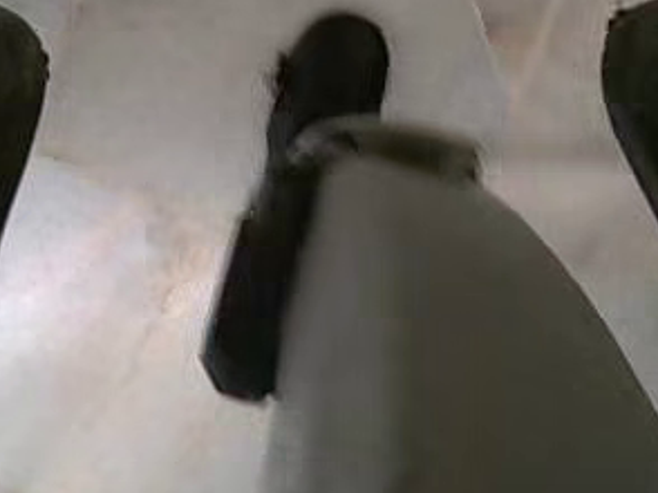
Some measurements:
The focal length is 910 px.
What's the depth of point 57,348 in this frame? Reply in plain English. Point 57,348 is at a depth of 64.7 centimetres.
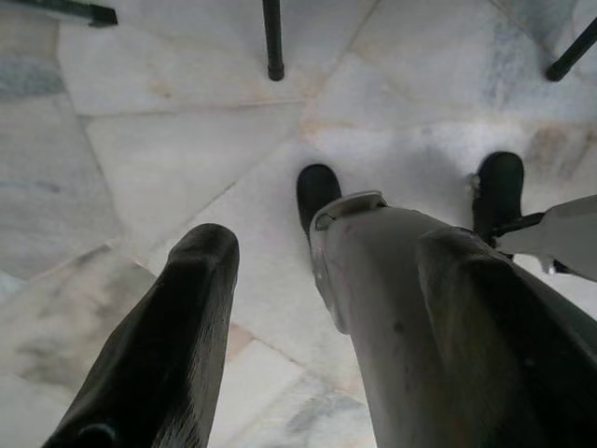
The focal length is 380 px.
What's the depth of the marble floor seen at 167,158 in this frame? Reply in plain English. The marble floor seen at 167,158 is at a depth of 57.7 centimetres.
